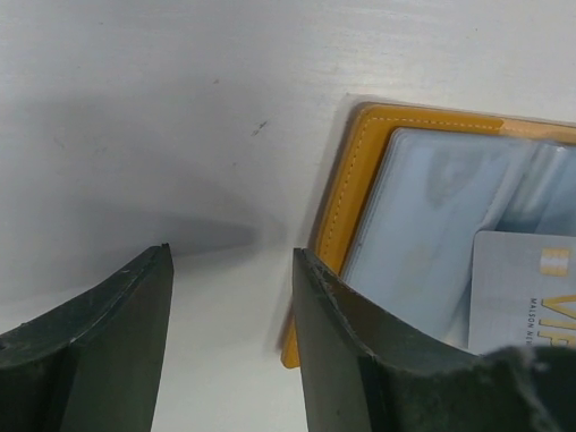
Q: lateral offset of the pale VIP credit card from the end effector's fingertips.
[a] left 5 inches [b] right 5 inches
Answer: [b]
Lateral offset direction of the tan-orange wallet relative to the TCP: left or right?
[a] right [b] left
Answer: [a]
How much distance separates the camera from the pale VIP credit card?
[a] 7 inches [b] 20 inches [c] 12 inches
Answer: [a]
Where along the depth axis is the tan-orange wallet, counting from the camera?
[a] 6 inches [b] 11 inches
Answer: [a]
